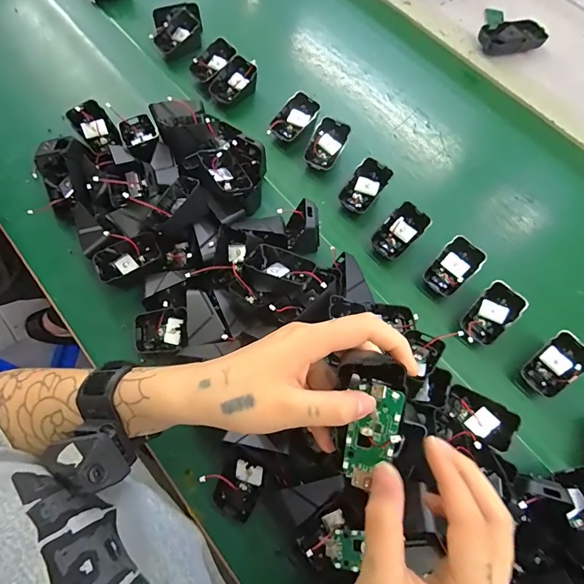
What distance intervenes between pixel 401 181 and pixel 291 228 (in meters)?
0.180

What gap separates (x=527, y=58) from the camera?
65.3cm

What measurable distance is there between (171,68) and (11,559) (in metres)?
0.659

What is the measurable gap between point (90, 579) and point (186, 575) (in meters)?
0.134

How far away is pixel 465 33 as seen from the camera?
26.57 inches

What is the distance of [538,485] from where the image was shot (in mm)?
333

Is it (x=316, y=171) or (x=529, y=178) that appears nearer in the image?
(x=316, y=171)

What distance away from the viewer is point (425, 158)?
0.560m

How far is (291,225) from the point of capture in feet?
1.598

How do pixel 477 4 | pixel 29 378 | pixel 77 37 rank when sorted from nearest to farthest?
pixel 29 378, pixel 77 37, pixel 477 4

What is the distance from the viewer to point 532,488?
1.084ft

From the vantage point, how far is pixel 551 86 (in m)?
0.632

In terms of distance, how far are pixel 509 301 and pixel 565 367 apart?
3.56 inches

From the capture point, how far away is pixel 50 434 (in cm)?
29.1

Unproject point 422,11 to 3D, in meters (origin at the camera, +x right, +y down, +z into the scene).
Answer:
(0.231, -0.497, 0.694)

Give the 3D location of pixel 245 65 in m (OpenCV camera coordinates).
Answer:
(-0.067, -0.329, 0.569)

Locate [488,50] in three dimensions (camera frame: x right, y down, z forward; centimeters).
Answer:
(32.0, -39.3, 63.9)

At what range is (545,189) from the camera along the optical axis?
2.016ft

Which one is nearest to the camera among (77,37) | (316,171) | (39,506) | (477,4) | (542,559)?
(39,506)

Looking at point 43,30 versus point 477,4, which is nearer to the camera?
point 43,30

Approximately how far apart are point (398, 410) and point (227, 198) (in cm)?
31.0

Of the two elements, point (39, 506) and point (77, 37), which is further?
point (77, 37)

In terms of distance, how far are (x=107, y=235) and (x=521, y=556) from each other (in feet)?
1.688
